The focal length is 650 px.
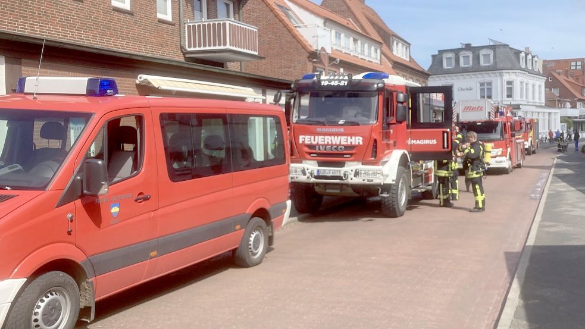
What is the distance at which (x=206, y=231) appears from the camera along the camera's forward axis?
24.1 feet

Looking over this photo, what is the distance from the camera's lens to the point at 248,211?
27.0ft

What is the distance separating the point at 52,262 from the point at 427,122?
10782 mm

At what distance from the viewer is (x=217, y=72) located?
1988cm

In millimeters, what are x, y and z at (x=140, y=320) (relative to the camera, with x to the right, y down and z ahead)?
(-1444, 1478, 6152)

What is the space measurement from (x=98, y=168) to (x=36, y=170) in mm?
517

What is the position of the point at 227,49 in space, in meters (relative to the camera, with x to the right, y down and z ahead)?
(-2.15, -3.79, 21.33)

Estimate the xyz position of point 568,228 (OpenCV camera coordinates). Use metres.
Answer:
(4.63, 1.08, 10.91)

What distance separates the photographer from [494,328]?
18.9 ft

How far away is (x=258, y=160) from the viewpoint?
8.57 m

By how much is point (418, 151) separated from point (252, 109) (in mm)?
6764

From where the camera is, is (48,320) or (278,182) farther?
(278,182)

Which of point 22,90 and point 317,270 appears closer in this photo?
point 22,90

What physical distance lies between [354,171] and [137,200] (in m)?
6.99

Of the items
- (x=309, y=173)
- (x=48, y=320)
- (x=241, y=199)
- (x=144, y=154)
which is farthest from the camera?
(x=309, y=173)

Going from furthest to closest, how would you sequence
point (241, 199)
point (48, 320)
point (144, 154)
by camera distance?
1. point (241, 199)
2. point (144, 154)
3. point (48, 320)

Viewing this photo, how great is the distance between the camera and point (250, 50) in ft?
75.7

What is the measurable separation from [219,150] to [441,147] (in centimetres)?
795

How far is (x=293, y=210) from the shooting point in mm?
14703

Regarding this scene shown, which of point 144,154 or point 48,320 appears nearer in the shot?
point 48,320

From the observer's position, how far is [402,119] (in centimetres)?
1302

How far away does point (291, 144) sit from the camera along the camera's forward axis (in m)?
13.3

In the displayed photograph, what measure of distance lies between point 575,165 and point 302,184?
65.2 feet
